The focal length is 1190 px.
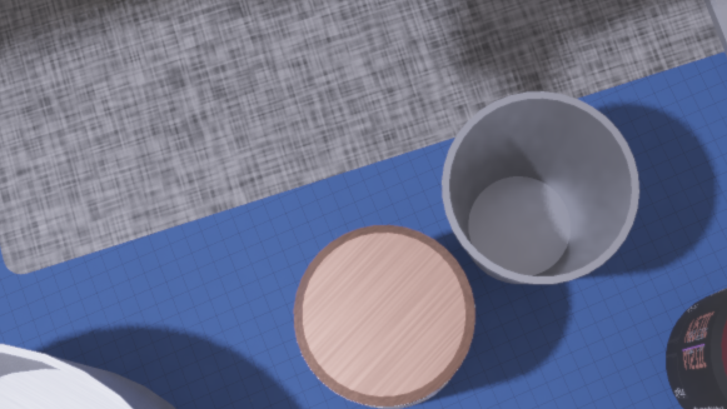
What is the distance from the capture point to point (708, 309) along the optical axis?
1.687 ft

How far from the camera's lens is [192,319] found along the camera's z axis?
1.956 feet

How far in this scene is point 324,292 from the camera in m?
0.485

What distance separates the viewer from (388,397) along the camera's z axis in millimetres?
477

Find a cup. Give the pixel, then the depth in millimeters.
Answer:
(539, 188), 596 millimeters

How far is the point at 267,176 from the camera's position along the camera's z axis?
1.992 feet

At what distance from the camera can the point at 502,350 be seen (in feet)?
1.924

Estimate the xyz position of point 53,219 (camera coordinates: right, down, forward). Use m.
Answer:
(-0.158, 0.008, 0.608)

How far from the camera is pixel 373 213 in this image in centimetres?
60.2

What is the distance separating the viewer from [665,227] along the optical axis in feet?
1.948

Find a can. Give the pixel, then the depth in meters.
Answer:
(384,317), 0.482 meters
